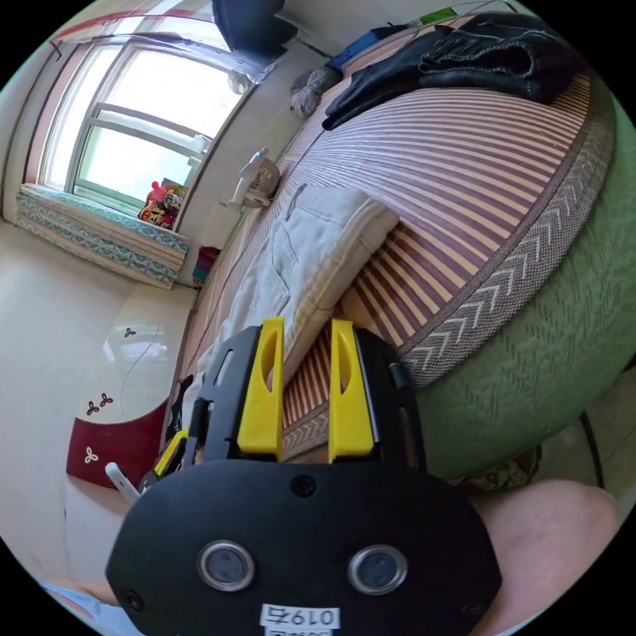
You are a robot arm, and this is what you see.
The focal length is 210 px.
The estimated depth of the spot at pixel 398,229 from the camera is 21 centimetres.
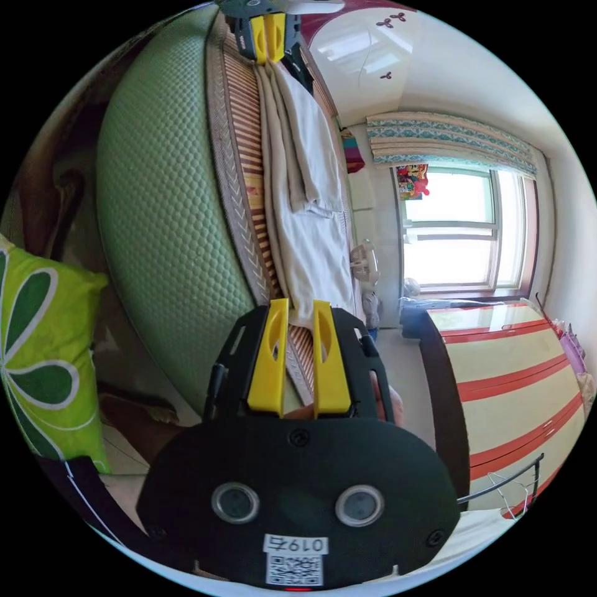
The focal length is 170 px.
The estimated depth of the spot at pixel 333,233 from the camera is 52 centimetres.
